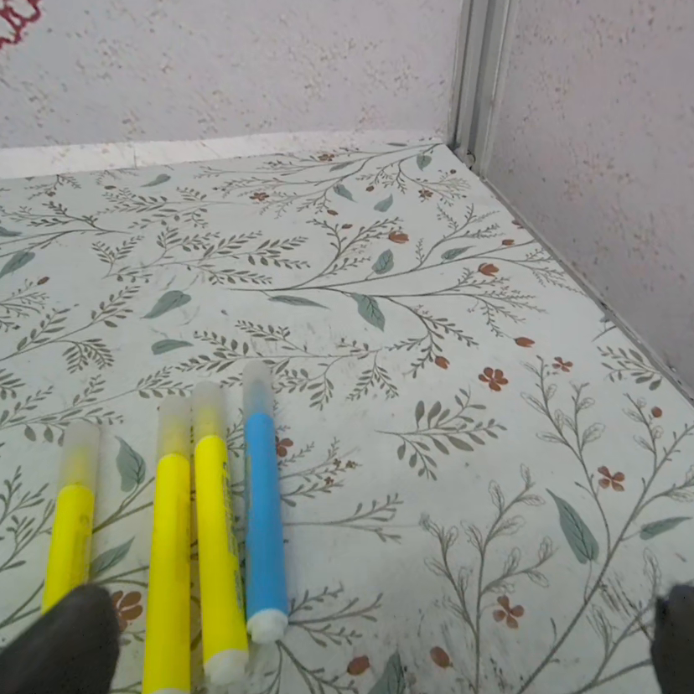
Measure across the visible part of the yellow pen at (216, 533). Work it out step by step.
True span ~ 13.4 cm
Edge pixels: (206, 382), (227, 683)
Apparent span = sqrt((227 - 206)**2 + (683 - 382)**2) = 302 px
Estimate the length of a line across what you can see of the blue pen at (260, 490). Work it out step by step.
True span ~ 13.4 cm
Edge pixels: (253, 361), (269, 641)
Apparent span = sqrt((269 - 253)**2 + (641 - 361)**2) = 280 px
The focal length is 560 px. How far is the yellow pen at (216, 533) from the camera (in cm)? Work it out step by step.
Distance from the camera = focal length * true span / apparent span = 560 * 13.4 / 302 = 24.8 cm
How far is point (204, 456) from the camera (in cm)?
26.2
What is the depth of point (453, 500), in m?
0.266
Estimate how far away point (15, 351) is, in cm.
32.5
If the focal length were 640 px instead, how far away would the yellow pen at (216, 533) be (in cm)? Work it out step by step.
Distance from the camera = focal length * true span / apparent span = 640 * 13.4 / 302 = 28.4 cm
